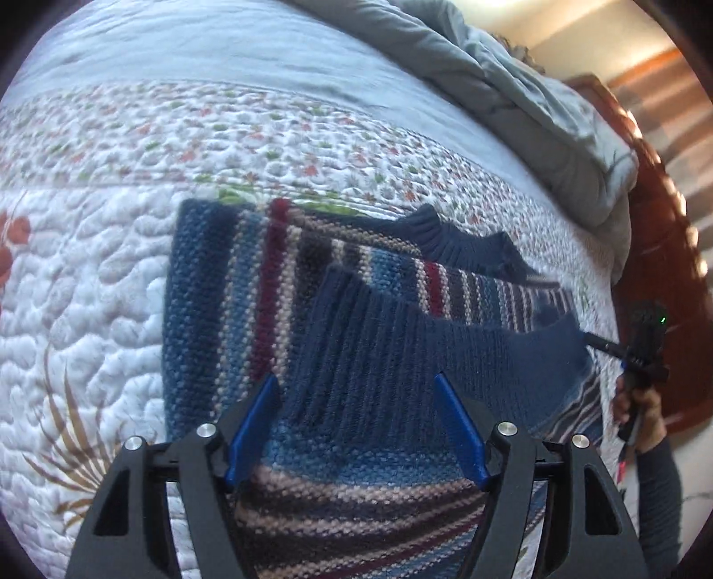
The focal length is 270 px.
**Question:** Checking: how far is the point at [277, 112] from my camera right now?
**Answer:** 21.4 centimeters.

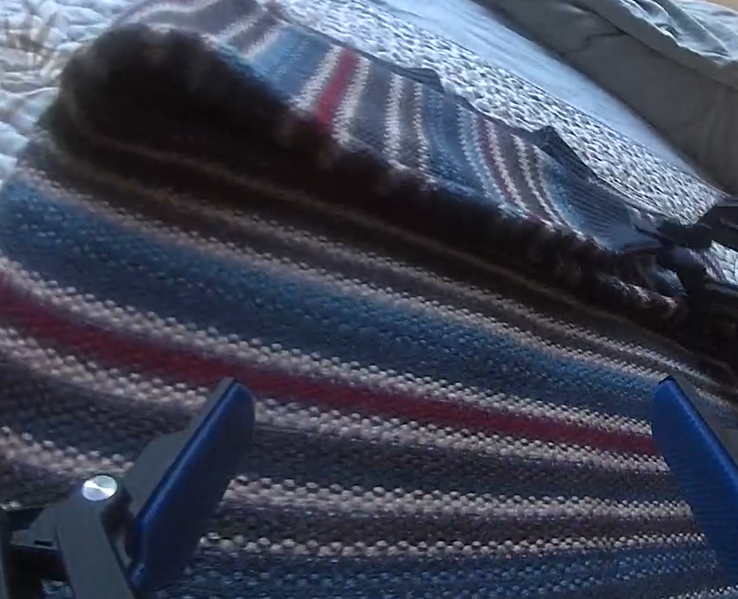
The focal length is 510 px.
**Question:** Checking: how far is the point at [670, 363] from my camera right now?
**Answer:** 28.5 centimeters.

